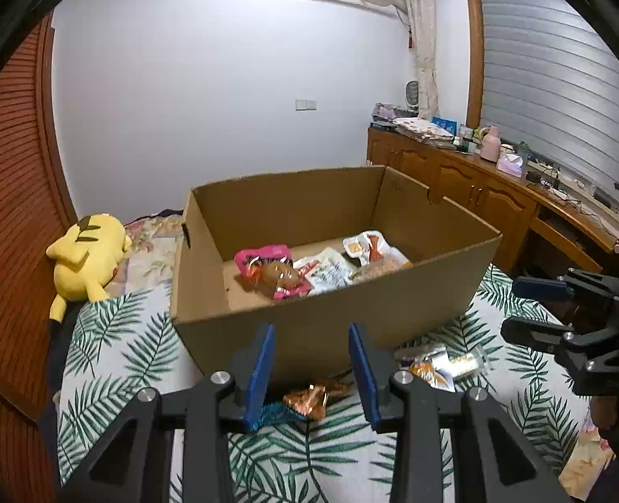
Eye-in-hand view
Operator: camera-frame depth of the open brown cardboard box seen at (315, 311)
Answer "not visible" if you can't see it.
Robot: About 15.7 cm.
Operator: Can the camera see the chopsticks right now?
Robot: No.
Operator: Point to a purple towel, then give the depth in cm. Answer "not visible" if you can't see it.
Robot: not visible
